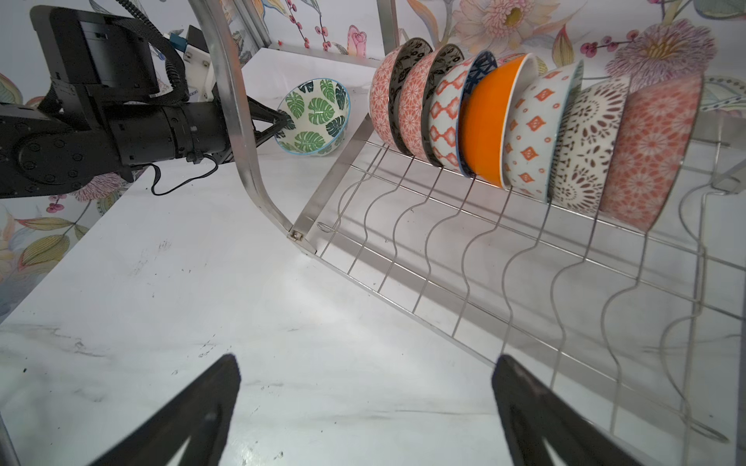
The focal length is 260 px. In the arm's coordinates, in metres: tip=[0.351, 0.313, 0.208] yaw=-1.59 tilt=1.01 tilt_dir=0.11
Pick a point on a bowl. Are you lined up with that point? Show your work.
Bowl: at (314, 105)
Spot straight below the gripper: (406, 382)
Offset right in the picture ≈ -0.115 m
Offset up in the picture ≈ 0.361 m
Picture right, in the arm's axes = (cos(yaw), sin(yaw)) = (cos(-1.59), sin(-1.59)) = (-0.019, -1.000)
Picture up, in the arm's axes = (-sin(yaw), cos(yaw)) = (1.000, -0.019)
Move = offset right * picture right + offset up * picture up = -0.115 * (-0.019, -1.000) + 0.361 * (1.000, -0.019) = (0.363, 0.108) m
Target = tip + move = (0.351, 0.313) + (0.363, 0.108) = (0.714, 0.421) m
Distance to move = sqrt(0.363^2 + 0.108^2) = 0.379 m
Lined up (within 0.02 m)? 0.379 >= 0.02, so no
